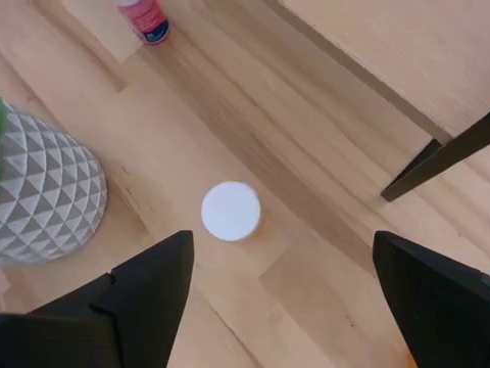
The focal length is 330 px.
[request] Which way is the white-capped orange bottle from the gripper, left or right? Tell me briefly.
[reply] Left.
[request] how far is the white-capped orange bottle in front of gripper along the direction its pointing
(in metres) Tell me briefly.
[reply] About 0.130 m, forward only.
